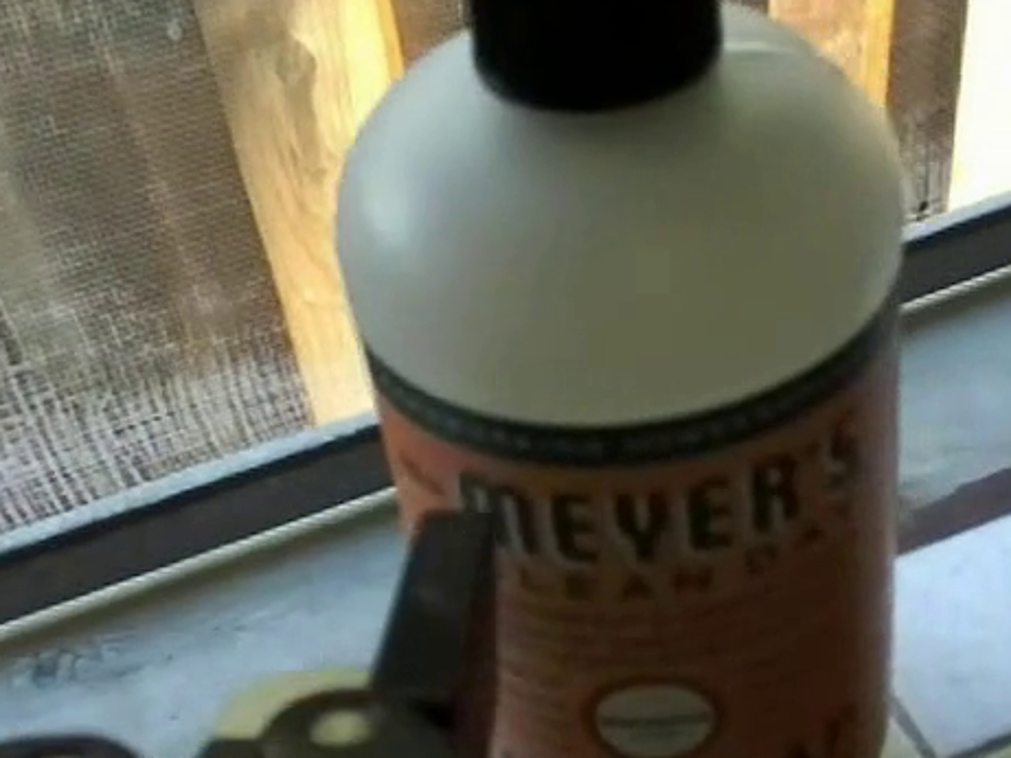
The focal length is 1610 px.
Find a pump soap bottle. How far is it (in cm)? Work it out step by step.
Pixel: (626, 178)
Edge pixels: (338, 218), (899, 233)
Size in pixels = sqrt((899 - 338)^2 + (233 - 218)^2) = 561 px
Actual size ≈ 6.3 cm
Distance = focal length * actual size / size in pixels = 1610 * 6.3 / 561 = 18.1 cm
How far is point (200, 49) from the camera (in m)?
0.298
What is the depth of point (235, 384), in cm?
34.7
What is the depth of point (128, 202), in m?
0.310
